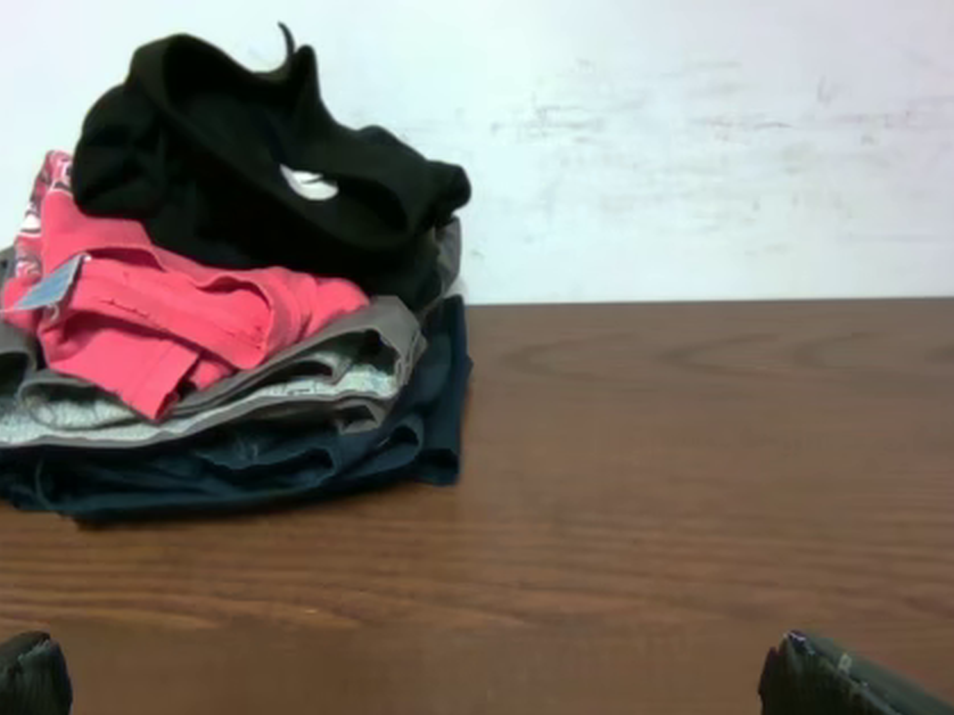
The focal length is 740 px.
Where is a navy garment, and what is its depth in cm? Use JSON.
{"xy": [249, 465], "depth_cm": 35.4}
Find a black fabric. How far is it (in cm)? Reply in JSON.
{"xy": [194, 128], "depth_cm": 32.9}
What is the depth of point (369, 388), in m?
0.348
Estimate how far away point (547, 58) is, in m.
0.523
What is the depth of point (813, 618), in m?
0.319
